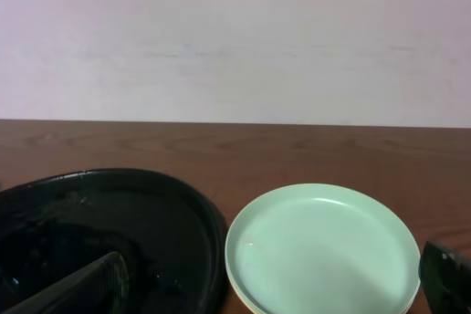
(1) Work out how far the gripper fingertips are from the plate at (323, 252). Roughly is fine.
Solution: 23 cm
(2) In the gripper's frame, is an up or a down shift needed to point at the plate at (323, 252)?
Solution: down
